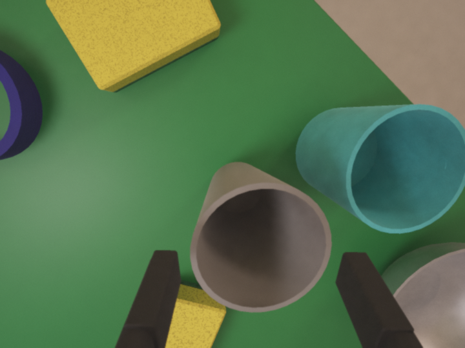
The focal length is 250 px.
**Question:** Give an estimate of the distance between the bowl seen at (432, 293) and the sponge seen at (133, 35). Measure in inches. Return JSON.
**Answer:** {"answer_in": 15.2}

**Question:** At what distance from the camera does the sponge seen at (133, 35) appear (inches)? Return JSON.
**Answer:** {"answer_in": 6.8}

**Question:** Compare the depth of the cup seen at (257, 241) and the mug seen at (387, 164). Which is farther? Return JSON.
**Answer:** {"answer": "mug"}

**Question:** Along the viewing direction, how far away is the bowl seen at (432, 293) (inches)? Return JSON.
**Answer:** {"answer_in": 11.2}

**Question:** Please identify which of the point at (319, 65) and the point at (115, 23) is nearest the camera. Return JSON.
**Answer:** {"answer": "point at (115, 23)"}

